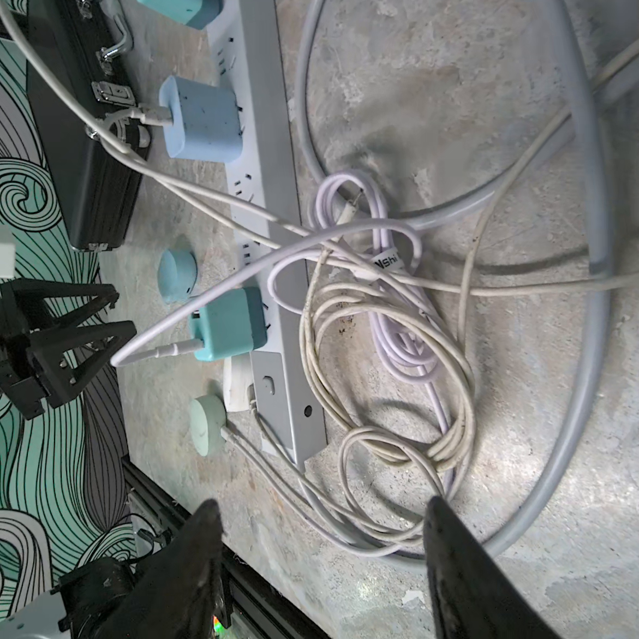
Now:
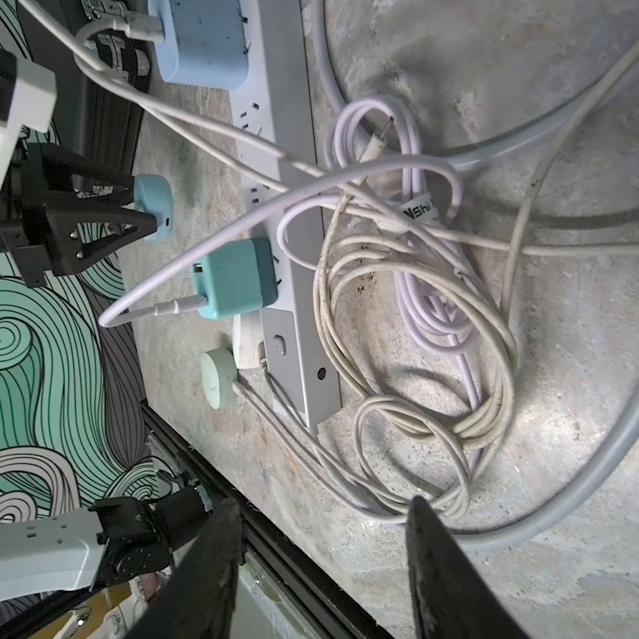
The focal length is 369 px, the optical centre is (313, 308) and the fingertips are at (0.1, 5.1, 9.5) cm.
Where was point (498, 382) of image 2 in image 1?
[461, 405]
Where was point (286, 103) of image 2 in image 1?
[275, 175]
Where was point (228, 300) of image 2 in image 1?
[222, 343]
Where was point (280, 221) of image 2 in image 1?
[270, 273]
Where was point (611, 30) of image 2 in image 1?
[521, 128]
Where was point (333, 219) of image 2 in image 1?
[316, 269]
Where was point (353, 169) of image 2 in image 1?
[332, 229]
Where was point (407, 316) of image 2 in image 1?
[382, 351]
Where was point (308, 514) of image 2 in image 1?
[296, 560]
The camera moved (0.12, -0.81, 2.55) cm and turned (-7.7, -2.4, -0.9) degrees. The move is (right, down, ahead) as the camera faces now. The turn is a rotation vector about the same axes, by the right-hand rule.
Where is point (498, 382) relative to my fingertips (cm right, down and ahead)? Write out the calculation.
In image 1: (461, 405)
Lens distortion: small, but non-square pixels can throw off triangulation
Estimated depth: about 15.4 cm
Right of the camera: about 7.7 cm
Down from the camera: about 2.9 cm
Offset = (right, down, depth) - fingertips = (7.7, 2.9, 15.4) - (0.1, 5.1, 9.5) = (7.6, -2.2, 5.9) cm
Between the fingers? no
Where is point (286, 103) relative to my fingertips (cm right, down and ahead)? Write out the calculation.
In image 1: (275, 175)
Lens distortion: small, but non-square pixels can throw off triangulation
Estimated depth: about 21.3 cm
Right of the camera: about -1.6 cm
Down from the camera: about -11.1 cm
Offset = (right, down, depth) - fingertips = (-1.6, -11.1, 21.3) - (0.1, 5.1, 9.5) = (-1.7, -16.2, 11.8) cm
Between the fingers? no
